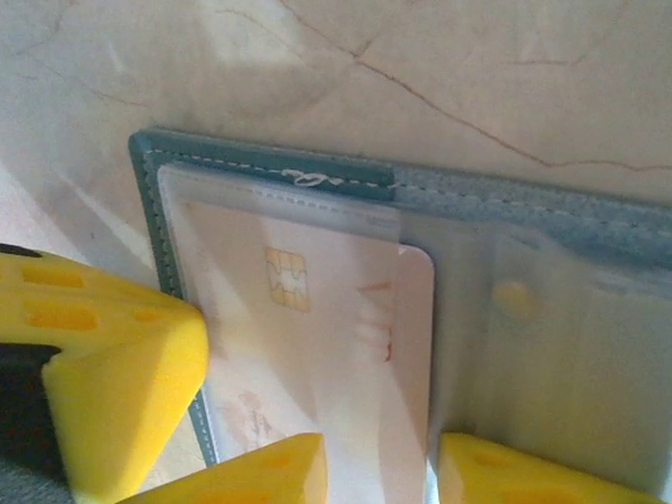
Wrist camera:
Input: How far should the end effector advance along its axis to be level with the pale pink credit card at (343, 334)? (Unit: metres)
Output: roughly 0.007 m
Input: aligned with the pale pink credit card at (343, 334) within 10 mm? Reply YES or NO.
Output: NO
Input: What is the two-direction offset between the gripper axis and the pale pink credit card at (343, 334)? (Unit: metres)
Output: left: 0.007 m, then up: 0.023 m
